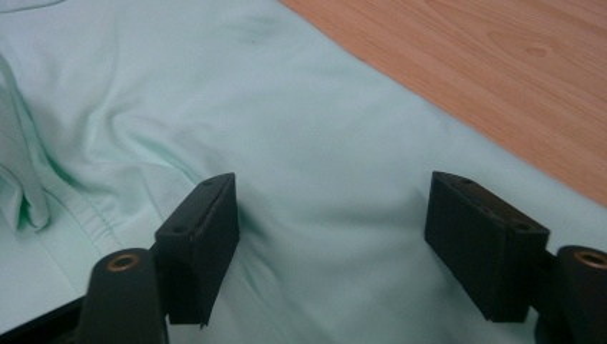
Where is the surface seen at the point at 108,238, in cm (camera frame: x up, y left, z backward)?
(-2.3, 6.7, -10.6)

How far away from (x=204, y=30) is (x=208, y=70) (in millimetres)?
29

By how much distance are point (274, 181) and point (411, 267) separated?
54mm

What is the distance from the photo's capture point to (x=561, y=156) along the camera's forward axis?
0.124m

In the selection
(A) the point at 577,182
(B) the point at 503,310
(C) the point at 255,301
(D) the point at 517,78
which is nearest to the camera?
(B) the point at 503,310

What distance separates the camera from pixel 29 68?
0.145 m

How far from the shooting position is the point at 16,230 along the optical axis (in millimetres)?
108

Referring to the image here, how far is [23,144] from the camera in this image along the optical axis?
0.397ft

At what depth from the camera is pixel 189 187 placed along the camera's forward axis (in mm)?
97

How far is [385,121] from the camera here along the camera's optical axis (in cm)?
13.1

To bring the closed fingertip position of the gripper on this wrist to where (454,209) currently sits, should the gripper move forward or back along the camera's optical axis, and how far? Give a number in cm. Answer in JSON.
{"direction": "back", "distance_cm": 3.2}

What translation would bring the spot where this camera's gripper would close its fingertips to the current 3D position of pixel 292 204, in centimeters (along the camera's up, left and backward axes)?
(-0.5, 1.2, 0.2)

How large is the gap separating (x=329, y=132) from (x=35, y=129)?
4.80 inches

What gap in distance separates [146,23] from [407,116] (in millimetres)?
140

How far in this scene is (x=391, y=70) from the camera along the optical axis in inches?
5.74

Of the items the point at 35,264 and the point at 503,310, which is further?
the point at 35,264

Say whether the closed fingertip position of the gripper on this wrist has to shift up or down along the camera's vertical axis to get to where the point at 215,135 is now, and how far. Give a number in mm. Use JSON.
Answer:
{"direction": "up", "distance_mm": 21}

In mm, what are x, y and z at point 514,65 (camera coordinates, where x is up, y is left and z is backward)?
(51, -102, -149)

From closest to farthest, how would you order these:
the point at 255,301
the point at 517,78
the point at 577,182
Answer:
the point at 255,301
the point at 577,182
the point at 517,78

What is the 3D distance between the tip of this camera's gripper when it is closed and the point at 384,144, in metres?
0.031

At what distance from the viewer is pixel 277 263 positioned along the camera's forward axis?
0.102 meters

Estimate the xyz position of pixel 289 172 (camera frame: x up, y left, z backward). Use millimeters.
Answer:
(0, 5, -118)

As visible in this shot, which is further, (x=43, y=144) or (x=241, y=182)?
(x=43, y=144)

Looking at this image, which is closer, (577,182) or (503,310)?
(503,310)

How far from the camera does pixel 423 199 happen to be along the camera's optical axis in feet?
0.316

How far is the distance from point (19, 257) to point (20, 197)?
0.074 feet

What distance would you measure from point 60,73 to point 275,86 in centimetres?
10.1
